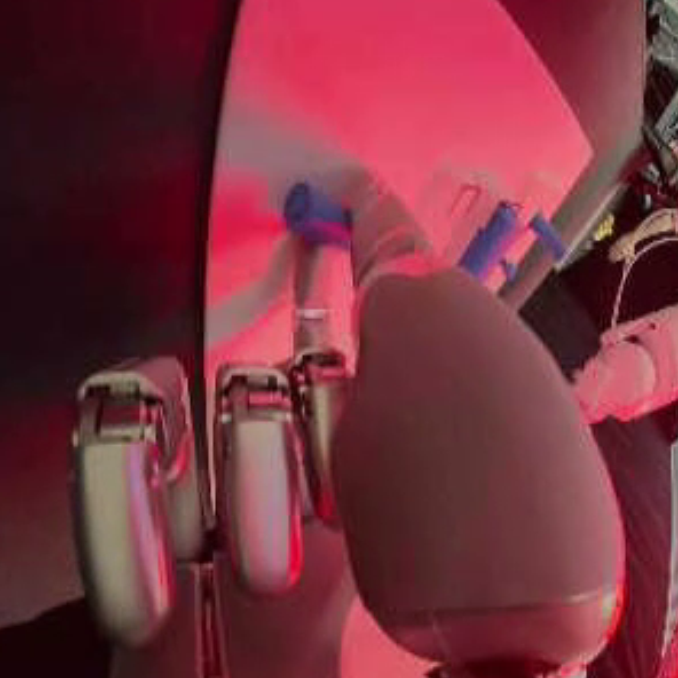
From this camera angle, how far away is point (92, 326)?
9.3cm

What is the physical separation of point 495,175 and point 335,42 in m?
0.14

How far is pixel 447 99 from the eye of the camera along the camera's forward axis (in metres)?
0.11

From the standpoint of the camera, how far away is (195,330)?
125 mm

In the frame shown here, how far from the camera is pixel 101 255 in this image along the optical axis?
0.08 m

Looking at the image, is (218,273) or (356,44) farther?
(218,273)

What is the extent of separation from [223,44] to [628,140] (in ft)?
2.03

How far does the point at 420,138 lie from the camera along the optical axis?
0.380ft

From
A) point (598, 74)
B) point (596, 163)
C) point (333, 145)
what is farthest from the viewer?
point (596, 163)

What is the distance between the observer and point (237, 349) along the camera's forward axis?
0.14 metres

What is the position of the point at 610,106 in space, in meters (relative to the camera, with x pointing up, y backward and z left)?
(0.192, -0.199, -0.272)

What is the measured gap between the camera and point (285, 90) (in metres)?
0.08

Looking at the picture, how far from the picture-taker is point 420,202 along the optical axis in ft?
0.48

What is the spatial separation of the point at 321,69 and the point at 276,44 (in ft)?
0.05

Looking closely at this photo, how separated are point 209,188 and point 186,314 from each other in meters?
0.05

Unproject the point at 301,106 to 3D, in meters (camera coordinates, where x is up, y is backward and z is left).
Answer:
(0.056, -0.082, 0.012)

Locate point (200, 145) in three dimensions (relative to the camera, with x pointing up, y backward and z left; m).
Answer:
(0.044, -0.077, 0.041)

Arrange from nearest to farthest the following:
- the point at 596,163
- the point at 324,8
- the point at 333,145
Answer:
the point at 324,8 < the point at 333,145 < the point at 596,163

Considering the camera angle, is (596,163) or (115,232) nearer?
(115,232)

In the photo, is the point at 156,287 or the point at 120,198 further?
the point at 156,287

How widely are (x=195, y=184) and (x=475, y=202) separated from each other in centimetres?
13.6

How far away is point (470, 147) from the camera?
13.7 cm

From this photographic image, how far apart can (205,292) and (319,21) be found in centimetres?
8.4
